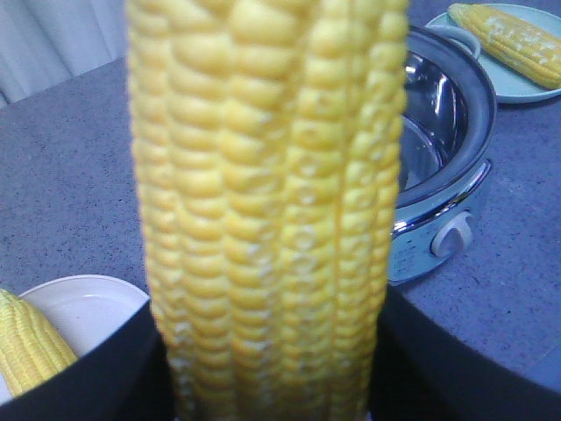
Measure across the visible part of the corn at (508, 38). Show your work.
Real size ≈ 5.1 cm
Opposite edges: (498, 58), (519, 19)
Size in the image = √((519 - 498)² + (58 - 19)²) = 44 px
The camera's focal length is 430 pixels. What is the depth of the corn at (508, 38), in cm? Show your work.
Depth = focal length × real size / size in the image = 430 × 5.1 / 44 = 49.8 cm
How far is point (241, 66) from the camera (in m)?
0.065
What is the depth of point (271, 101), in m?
0.067
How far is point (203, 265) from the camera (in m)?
0.077
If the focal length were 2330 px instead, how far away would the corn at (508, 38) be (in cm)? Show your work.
Depth = focal length × real size / size in the image = 2330 × 5.1 / 44 = 270.1 cm
